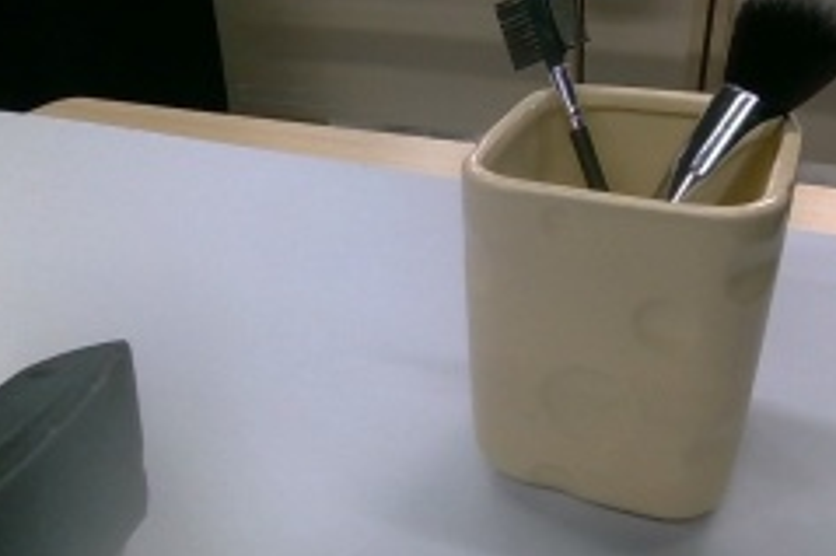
spatial distance the cream square cup at pixel (627, 309) to the fluffy makeup brush at pixel (774, 64) (cm)	7.8
width of the cream square cup (cm)	7.7
more distant of the small comb brush at pixel (550, 50) / the cream square cup	small comb brush
real length of the cream square cup (cm)	12.7
